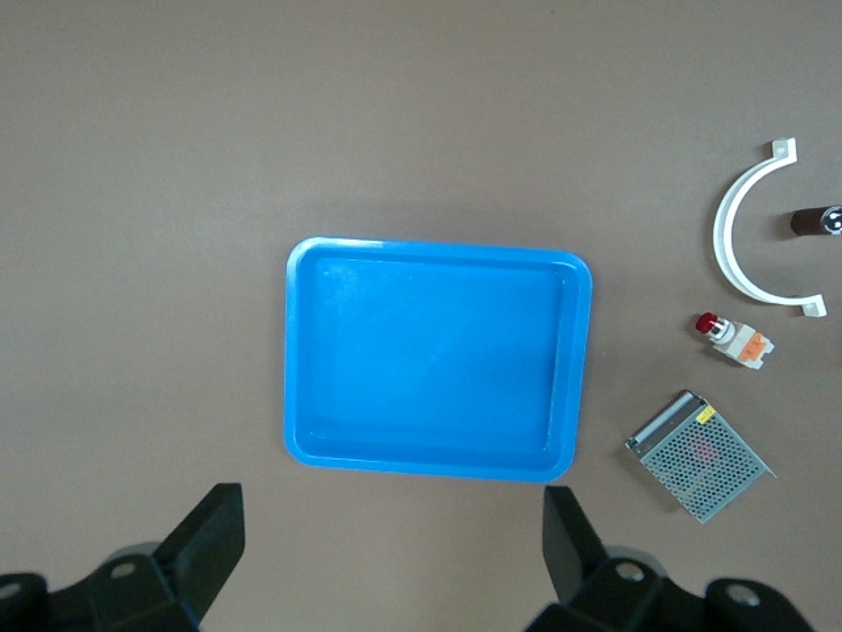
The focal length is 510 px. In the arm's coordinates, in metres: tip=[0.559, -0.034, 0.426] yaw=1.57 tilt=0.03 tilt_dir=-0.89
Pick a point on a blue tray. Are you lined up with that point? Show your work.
Blue tray: at (437, 354)
Going straight down, the gripper lands at: (426, 334)
Gap right in the picture: about 0.012 m
Gap up in the picture: about -0.024 m
Picture right, in the arm's axes = (cos(yaw), sin(yaw)) = (cos(1.57), sin(1.57)) = (0.001, 1.000)
Picture up, in the arm's axes = (-sin(yaw), cos(yaw)) = (-1.000, 0.001)
Move = gap right * picture right + gap up * picture up = 0.012 * (0.001, 1.000) + (-0.024) * (-1.000, 0.001) = (0.024, 0.012) m
Target = tip + move = (0.559, -0.034) + (0.024, 0.012) = (0.583, -0.022) m
Distance to move = sqrt(0.024^2 + 0.012^2) = 0.027 m
Lined up (within 0.02 m)? 0.027 >= 0.02, so no
